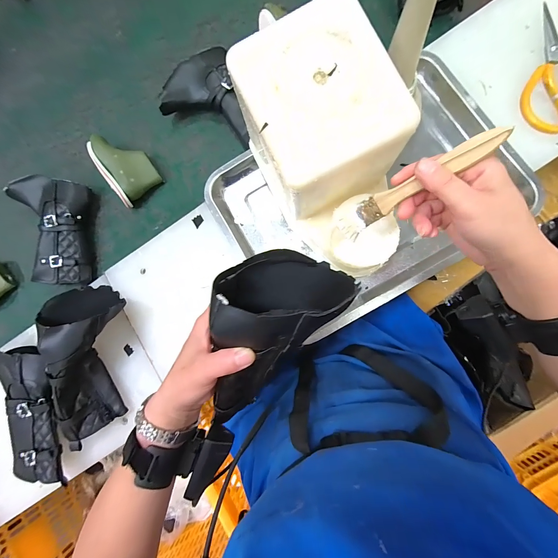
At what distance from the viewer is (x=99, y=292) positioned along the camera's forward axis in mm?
427

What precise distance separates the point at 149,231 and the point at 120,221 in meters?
0.064

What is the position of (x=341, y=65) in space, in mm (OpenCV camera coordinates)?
(54, -184, 230)

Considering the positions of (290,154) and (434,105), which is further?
(434,105)

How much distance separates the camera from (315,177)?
0.779 feet

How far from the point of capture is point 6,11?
59.5cm

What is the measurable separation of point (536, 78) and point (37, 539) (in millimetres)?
1343

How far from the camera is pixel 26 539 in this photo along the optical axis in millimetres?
633

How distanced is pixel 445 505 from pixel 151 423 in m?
0.231

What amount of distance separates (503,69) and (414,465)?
52.6 centimetres

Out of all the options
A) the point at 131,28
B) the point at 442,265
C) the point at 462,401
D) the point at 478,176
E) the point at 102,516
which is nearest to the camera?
the point at 478,176

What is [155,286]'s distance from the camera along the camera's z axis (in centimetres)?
43.2

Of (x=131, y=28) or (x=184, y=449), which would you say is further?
(x=131, y=28)

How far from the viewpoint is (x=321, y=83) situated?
0.763ft

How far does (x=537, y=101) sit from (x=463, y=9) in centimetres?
22.2

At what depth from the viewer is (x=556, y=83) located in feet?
1.179

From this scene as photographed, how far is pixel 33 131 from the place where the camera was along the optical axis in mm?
544

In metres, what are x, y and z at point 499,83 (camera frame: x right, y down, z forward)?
(0.313, -0.277, 0.377)

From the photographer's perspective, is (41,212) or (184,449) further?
(41,212)

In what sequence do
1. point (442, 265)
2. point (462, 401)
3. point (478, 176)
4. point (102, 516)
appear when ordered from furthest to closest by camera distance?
point (462, 401) → point (442, 265) → point (102, 516) → point (478, 176)

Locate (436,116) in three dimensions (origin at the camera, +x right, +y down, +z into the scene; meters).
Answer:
(0.228, -0.235, 0.385)

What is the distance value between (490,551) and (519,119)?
1.587ft

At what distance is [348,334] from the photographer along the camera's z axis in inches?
16.97
